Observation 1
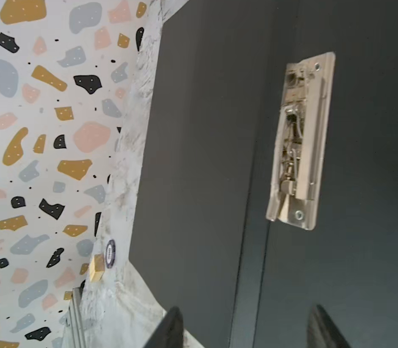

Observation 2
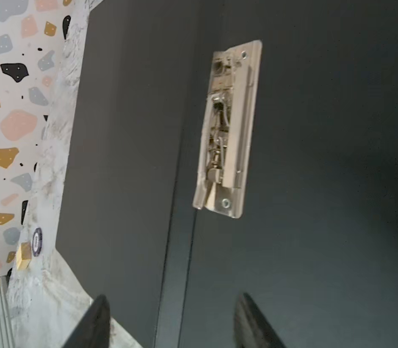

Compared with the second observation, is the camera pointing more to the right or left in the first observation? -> left
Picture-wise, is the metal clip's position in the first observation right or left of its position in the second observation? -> right
